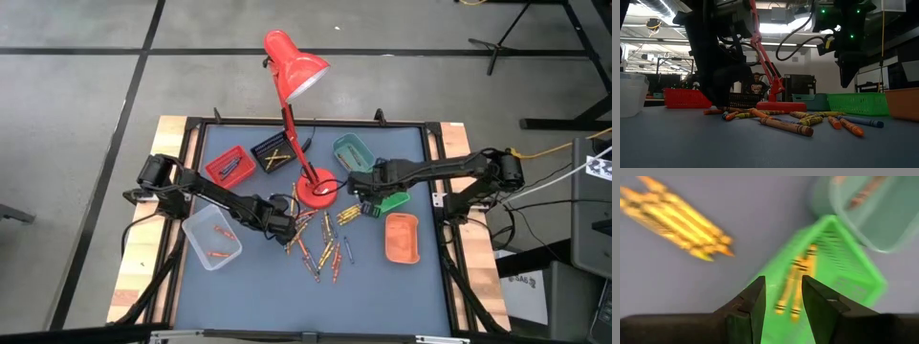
lateral correction for the green tray at pixel (839, 269) (cm; positive means left) = -8.2
fingertip plane to the green tray at pixel (839, 269) (cm) = 8.8
